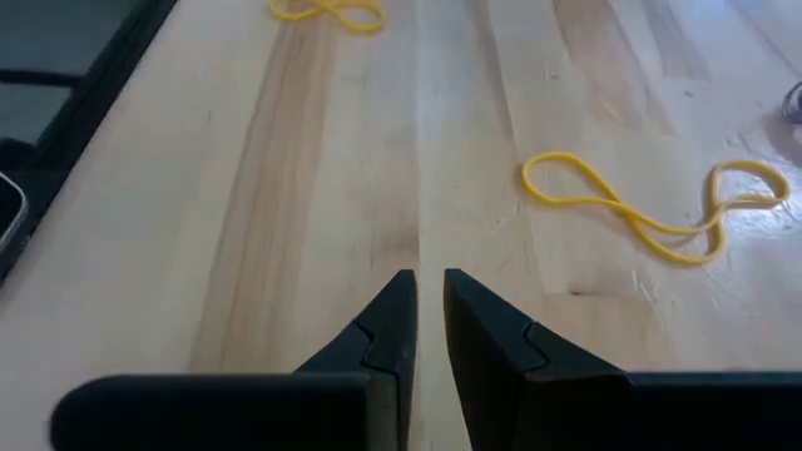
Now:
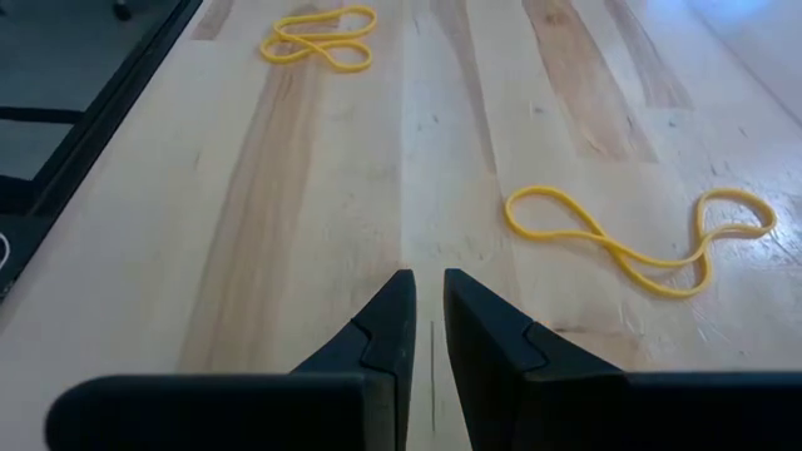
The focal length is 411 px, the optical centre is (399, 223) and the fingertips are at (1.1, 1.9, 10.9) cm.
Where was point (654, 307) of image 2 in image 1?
[667, 273]
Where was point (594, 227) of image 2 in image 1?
[610, 193]
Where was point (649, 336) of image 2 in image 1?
[663, 302]
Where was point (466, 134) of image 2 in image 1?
[483, 99]
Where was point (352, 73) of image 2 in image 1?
[366, 34]
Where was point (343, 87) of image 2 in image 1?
[357, 49]
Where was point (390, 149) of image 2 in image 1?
[406, 114]
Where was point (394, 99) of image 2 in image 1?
[408, 62]
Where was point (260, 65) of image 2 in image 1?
[269, 23]
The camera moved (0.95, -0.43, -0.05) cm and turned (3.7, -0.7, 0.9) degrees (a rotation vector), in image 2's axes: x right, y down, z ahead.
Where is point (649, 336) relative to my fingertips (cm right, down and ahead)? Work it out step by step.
Same point in image 1: (663, 302)
Lens distortion: small
Corrected for the turn = (663, 302) rotated by (-3.7, 0.7, -0.9) degrees = (675, 326)
Shift in x = 675 - 649 = 26 px
Pixels from centre = 675 - 399 = 276 px
Depth = (focal length * move right - pixels from centre * move ahead) / shift = (411 * 0.95 - 276 * (-0.05)) / 26 = (390.45 - (-13.8)) / 26 = 404.25 / 26 = 15.5 cm
Right of the camera: about 9.6 cm
Down from the camera: about 4.3 cm
From the fingertips = (right, down, depth) - fingertips = (9.6, 4.3, 15.5) - (1.1, 1.9, 10.9) = (8.5, 2.4, 4.6) cm
Between the fingers? no
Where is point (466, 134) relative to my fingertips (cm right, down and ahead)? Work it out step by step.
Same point in image 1: (483, 99)
Lens distortion: small
Corrected for the turn = (483, 99) rotated by (-3.7, 0.7, -0.9) degrees = (485, 126)
Shift in x = 485 - 466 = 19 px
Pixels from centre = 485 - 399 = 86 px
Depth = (focal length * move right - pixels from centre * move ahead) / shift = (411 * 0.95 - 86 * (-0.05)) / 19 = (390.45 - (-4.3)) / 19 = 394.75 / 19 = 20.8 cm
Right of the camera = (x - centre x) * depth / focal length = (466 - 399) * 20.8 / 411 = 3.4 cm
Down from the camera = (y - centre y) * depth / focal length = (134 - 223) * 20.8 / 411 = -4.5 cm
From the fingertips = (right, down, depth) - fingertips = (3.4, -4.5, 20.8) - (1.1, 1.9, 10.9) = (2.3, -6.4, 9.9) cm
Between the fingers? no
